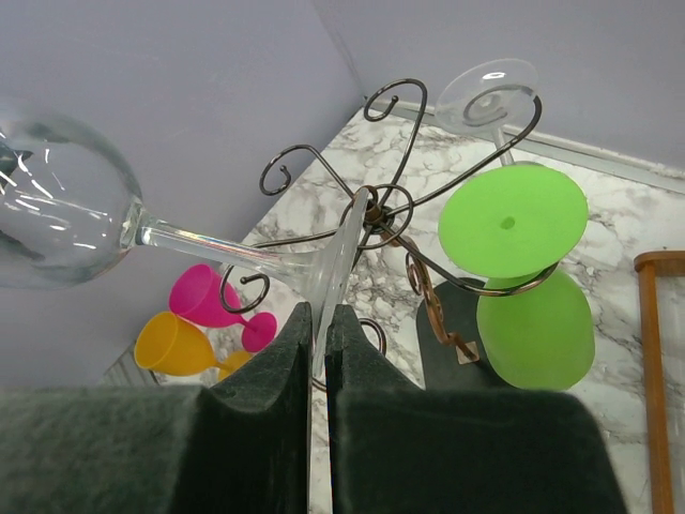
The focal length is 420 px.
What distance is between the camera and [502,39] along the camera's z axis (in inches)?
22.79

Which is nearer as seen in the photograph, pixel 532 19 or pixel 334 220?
pixel 532 19

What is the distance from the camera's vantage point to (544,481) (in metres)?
0.030

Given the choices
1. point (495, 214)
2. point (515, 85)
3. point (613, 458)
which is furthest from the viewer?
point (613, 458)

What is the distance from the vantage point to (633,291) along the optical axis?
0.489m

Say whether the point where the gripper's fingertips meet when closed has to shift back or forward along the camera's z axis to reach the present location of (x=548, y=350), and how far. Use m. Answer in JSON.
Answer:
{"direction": "forward", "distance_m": 0.127}

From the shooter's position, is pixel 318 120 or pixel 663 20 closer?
pixel 663 20

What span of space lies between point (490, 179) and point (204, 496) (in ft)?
0.792

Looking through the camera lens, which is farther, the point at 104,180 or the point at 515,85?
the point at 515,85

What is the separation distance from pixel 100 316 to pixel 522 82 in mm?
834

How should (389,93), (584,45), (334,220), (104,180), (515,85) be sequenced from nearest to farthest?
(104,180) < (515,85) < (584,45) < (334,220) < (389,93)

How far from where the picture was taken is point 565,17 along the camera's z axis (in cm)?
49.1

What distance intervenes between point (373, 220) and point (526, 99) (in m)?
0.123

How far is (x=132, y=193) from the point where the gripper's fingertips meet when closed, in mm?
91

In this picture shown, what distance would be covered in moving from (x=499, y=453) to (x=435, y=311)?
37.5 centimetres

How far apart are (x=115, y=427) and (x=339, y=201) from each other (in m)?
0.786

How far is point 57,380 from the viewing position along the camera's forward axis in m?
0.812

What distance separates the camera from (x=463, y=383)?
50.7cm

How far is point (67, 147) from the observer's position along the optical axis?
0.154m

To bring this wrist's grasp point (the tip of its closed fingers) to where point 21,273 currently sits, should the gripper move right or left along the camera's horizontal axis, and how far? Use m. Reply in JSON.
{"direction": "left", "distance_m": 0.114}

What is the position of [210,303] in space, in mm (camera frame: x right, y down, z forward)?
(-191, 63, 600)

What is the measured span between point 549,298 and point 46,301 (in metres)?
0.816

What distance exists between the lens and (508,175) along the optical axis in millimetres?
239

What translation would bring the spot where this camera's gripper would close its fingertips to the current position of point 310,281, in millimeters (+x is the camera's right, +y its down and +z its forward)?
(-5, -10, 0)

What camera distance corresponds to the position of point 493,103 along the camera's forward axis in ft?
0.914

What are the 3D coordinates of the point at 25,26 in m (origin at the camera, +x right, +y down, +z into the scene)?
(-0.446, -0.324, 0.582)

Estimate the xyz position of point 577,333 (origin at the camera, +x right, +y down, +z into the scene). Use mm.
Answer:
(151, 48, 272)
